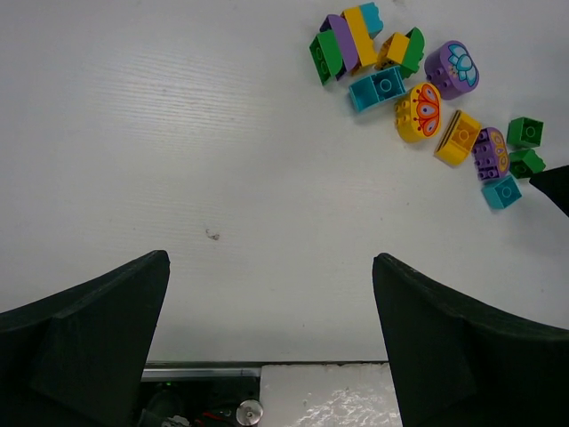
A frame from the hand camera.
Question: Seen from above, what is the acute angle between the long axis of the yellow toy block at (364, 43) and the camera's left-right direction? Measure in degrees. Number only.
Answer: 79

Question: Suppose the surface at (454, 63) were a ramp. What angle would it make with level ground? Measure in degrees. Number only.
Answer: 1

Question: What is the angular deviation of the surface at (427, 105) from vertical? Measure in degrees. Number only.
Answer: 89

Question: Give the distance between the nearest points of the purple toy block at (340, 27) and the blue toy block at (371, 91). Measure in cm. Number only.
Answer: 1.3

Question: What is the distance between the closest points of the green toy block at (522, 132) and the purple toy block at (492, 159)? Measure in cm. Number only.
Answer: 3.1

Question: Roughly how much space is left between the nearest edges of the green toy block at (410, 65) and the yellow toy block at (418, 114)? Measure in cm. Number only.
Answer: 1.3

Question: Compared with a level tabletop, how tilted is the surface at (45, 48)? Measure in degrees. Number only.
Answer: 0

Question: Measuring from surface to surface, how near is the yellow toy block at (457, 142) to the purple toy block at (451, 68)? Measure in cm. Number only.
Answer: 1.7

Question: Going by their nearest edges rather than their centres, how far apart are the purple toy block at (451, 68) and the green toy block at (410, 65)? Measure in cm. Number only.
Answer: 1.6

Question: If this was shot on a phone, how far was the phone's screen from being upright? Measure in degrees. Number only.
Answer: 79

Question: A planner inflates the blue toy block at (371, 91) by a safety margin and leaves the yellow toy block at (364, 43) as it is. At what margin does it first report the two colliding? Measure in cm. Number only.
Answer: 0.9

